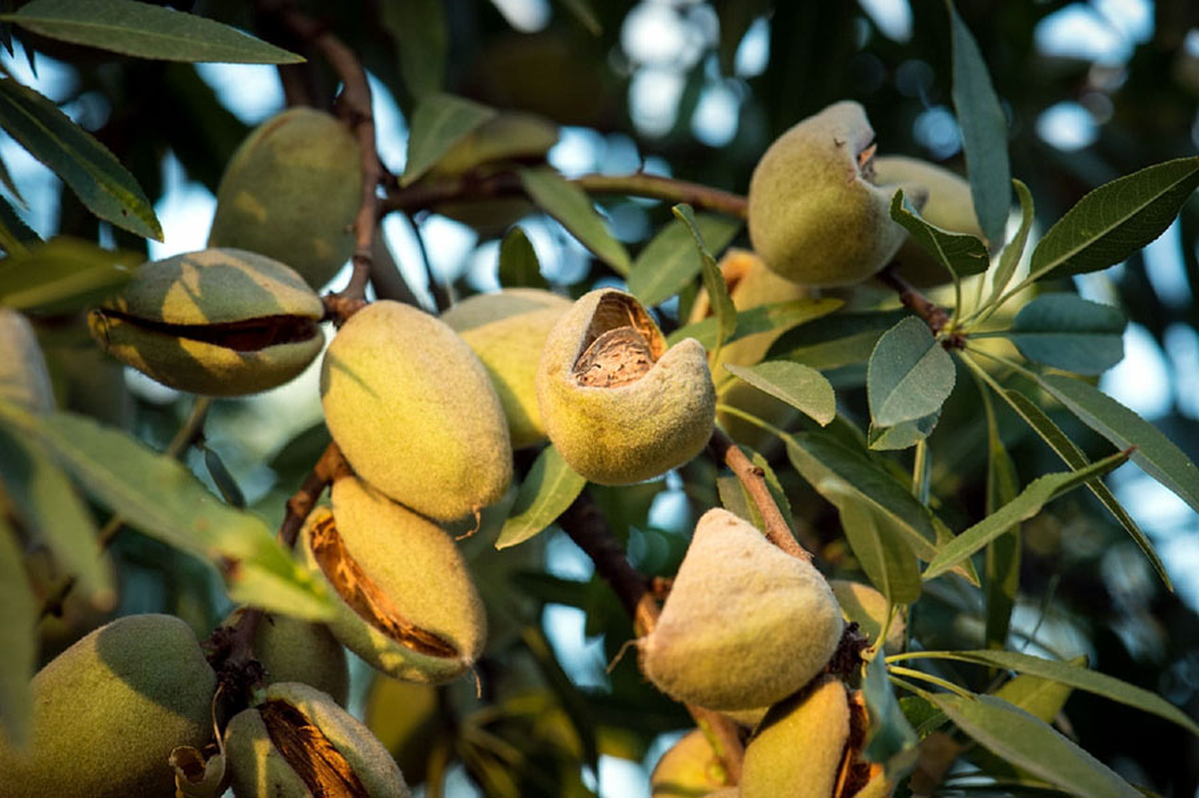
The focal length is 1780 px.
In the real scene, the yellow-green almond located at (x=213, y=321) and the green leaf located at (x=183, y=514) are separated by 3.2 inches, point to point.
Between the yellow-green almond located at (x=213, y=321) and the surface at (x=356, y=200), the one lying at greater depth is the surface at (x=356, y=200).
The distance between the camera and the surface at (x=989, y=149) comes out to 15.3 inches.
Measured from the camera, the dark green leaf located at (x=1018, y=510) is 11.8 inches away.
